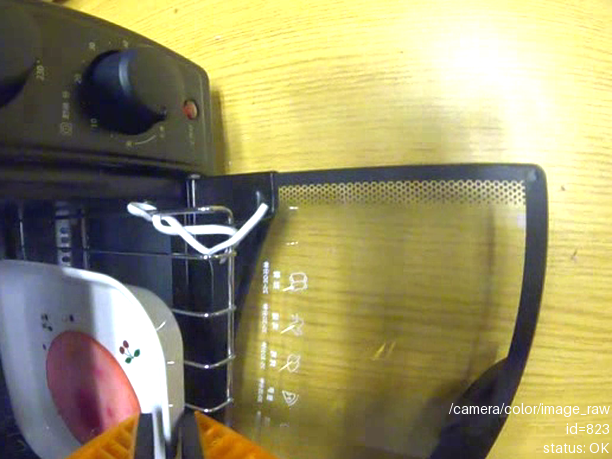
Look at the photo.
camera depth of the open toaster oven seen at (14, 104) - 7.2 cm
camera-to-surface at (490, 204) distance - 12.8 cm
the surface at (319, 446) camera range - 15.4 cm
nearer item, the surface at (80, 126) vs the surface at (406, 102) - the surface at (80, 126)
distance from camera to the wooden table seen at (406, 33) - 13.1 cm
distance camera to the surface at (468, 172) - 12.8 cm
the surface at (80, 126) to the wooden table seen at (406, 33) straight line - 12.4 cm
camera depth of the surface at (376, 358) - 14.5 cm
